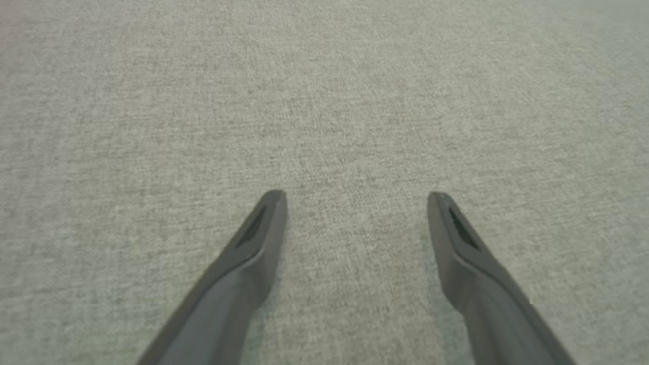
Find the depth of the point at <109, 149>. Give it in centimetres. 12.3 centimeters
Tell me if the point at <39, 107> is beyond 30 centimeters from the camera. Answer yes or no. No
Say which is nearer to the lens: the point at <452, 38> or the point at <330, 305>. The point at <330, 305>
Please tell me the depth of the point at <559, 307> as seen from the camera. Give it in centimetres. 9.9 centimeters
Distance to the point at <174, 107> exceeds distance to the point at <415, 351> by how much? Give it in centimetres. 4.9 centimeters
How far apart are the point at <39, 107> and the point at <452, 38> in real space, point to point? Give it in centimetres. 19.7 centimeters
